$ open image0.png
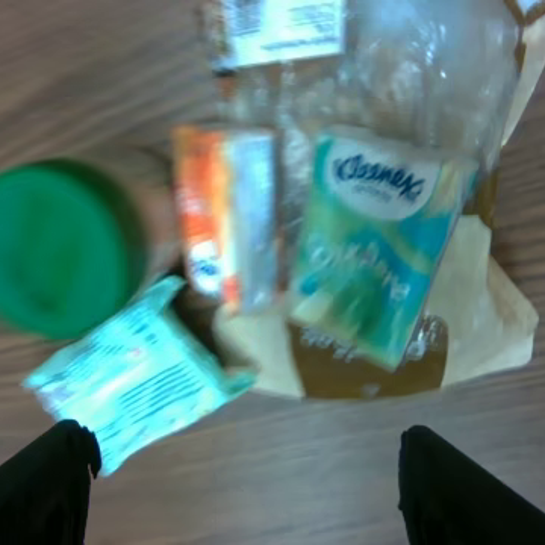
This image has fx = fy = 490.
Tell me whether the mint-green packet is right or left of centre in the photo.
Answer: left
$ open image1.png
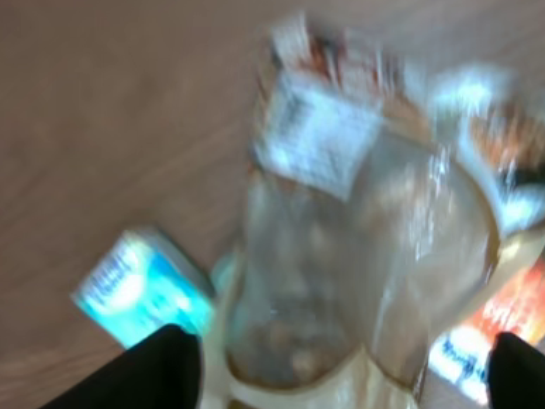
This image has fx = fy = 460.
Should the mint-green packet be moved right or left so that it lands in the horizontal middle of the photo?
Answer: right
